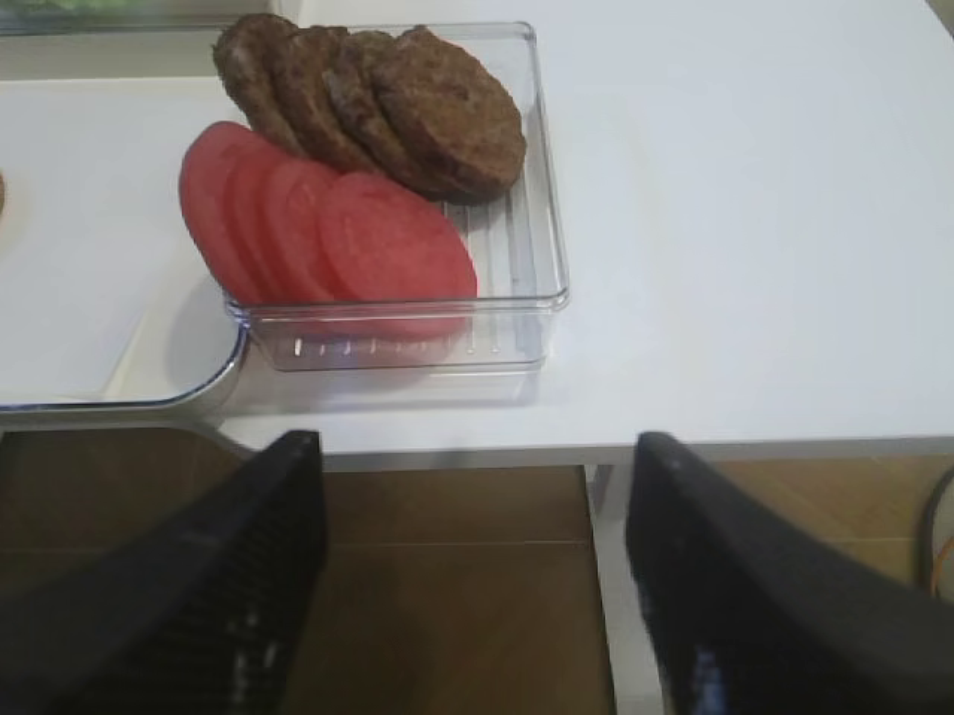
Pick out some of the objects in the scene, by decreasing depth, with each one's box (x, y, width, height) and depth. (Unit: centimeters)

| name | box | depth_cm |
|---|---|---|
| clear plastic container | [228, 24, 341, 347] | 36.1 |
| brown burger patty | [373, 27, 153, 173] | 35.2 |
| white tray | [0, 77, 244, 351] | 33.7 |
| brown burger patty | [323, 31, 130, 167] | 33.3 |
| brown burger patty | [271, 27, 109, 144] | 32.8 |
| brown burger patty | [213, 13, 93, 143] | 31.8 |
| red tomato slice | [318, 173, 159, 165] | 31.1 |
| red tomato slice | [264, 159, 76, 145] | 29.5 |
| red tomato slice | [225, 146, 66, 158] | 28.3 |
| red tomato slice | [179, 122, 88, 182] | 27.9 |

